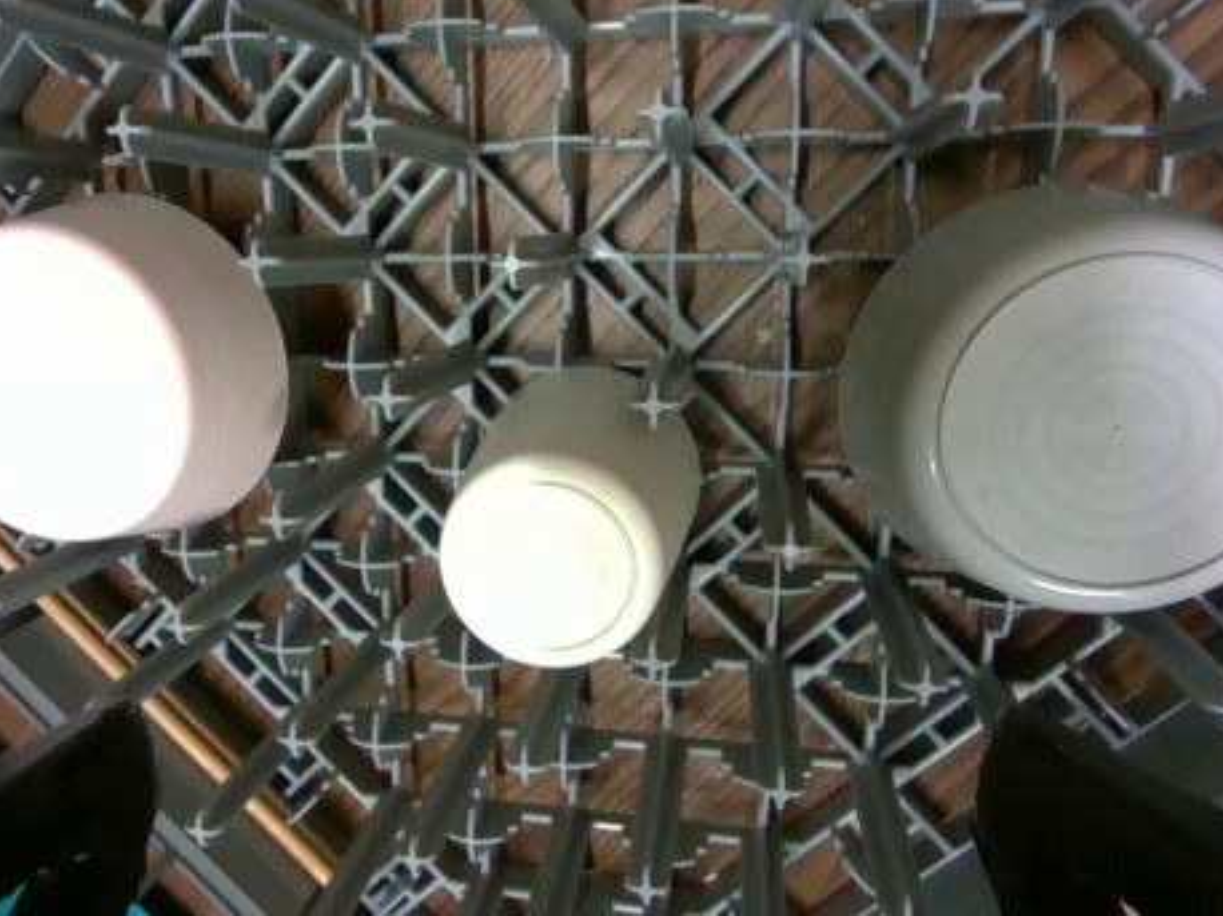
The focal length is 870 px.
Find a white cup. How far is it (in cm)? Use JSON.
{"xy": [94, 332], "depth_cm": 25.3}
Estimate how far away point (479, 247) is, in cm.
31.0
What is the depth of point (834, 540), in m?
0.31
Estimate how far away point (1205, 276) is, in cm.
19.3
